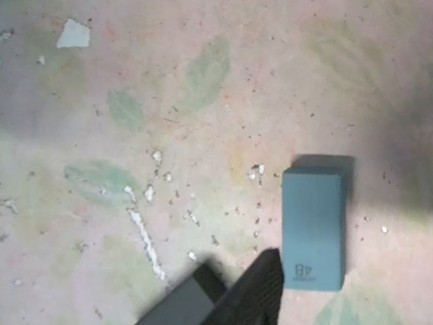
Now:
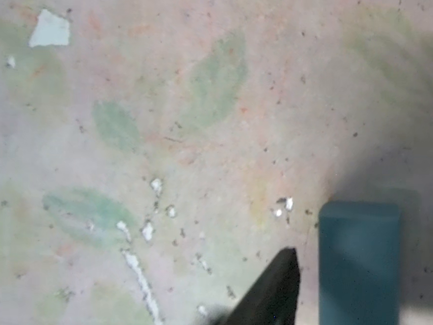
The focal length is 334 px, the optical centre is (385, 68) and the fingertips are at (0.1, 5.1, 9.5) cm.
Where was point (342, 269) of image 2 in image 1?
[300, 218]
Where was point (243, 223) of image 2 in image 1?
[225, 185]
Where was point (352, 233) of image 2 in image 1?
[309, 191]
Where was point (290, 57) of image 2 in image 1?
[263, 56]
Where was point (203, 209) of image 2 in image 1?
[193, 175]
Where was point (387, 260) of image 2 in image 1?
[336, 212]
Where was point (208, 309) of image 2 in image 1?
[196, 255]
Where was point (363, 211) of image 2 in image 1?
[316, 173]
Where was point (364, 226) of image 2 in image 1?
[318, 185]
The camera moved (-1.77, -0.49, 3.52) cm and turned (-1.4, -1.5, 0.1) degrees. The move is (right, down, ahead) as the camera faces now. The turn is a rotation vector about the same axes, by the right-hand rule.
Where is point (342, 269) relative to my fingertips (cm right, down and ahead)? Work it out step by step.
In image 1: (300, 218)
Lens distortion: small
With the camera's turn undone = (300, 218) rotated by (1.4, 1.5, -0.1) degrees = (310, 208)
Disparity in y = 208 - 269 = -61 px
Pixels from centre = 208 - 68 = 140 px
Depth = (focal length · move down - pixels from centre · move ahead) / disparity = (334 · (-0.49) - 140 · 3.52) / (-61) = (-163.66 - 492.8) / (-61) = -656.46 / (-61) = 10.8 cm
Right of the camera ≈ -1.4 cm
Down from the camera ≈ 6.0 cm
From the fingertips = (right, down, depth) - fingertips = (-1.4, 6.0, 10.8) - (0.1, 5.1, 9.5) = (-1.5, 0.9, 1.3) cm
Would closing now pinch that exact spot? maybe
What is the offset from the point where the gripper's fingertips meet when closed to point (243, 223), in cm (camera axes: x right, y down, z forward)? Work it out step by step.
In image 1: (225, 185)
Lens distortion: small
With the camera's turn undone = (225, 185) rotated by (1.4, 1.5, -0.1) degrees = (237, 175)
Disparity in y = 175 - 223 = -48 px
Pixels from centre = 175 - 68 = 107 px
Depth = (focal length · move down - pixels from centre · move ahead) / disparity = (334 · (-0.49) - 107 · 3.52) / (-48) = (-163.66 - 376.64) / (-48) = -540.3 / (-48) = 11.3 cm
Right of the camera ≈ -4.8 cm
Down from the camera ≈ 4.9 cm
From the fingertips = (right, down, depth) - fingertips = (-4.8, 4.9, 11.3) - (0.1, 5.1, 9.5) = (-4.9, -0.2, 1.8) cm
Would closing now pinch that exact spot? no
